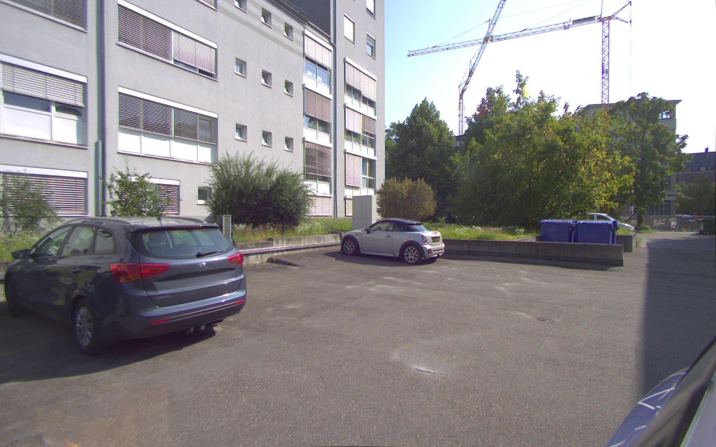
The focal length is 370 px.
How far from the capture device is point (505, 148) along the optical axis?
831 inches

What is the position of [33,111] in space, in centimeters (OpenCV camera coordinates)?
(-979, -318, 1131)

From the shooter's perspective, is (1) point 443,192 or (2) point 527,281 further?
(1) point 443,192

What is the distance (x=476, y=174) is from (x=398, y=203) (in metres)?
4.90

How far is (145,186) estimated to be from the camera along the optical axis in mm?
12036

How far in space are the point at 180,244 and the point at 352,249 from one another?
29.6 ft

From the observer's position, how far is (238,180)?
1313cm

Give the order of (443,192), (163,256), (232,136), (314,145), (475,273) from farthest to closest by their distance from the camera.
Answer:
(443,192), (314,145), (232,136), (475,273), (163,256)

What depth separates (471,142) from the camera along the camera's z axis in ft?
75.7

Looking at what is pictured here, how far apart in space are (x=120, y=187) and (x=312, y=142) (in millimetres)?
12383

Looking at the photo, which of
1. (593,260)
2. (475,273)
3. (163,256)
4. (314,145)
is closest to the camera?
(163,256)

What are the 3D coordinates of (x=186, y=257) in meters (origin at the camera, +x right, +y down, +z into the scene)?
(-1.91, 0.43, 4.24)

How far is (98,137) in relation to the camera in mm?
12684

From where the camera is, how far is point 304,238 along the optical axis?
44.0ft

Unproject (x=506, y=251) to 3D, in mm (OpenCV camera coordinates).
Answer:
(5024, 1028, 12154)

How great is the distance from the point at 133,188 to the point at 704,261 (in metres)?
18.7

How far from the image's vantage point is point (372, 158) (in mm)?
28539

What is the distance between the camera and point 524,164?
73.8ft

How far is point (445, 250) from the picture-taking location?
13531 mm

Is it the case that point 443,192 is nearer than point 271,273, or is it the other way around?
point 271,273

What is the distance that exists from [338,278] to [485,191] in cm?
1385

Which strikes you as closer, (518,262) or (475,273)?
(475,273)

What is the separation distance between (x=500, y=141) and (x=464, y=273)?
13338 mm
